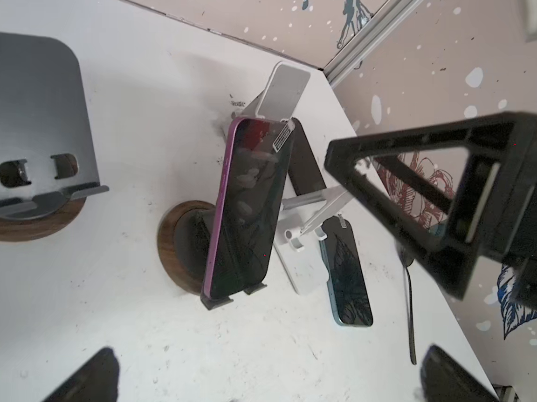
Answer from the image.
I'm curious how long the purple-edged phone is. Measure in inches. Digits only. 5.7
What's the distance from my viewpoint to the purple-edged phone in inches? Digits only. 9.9
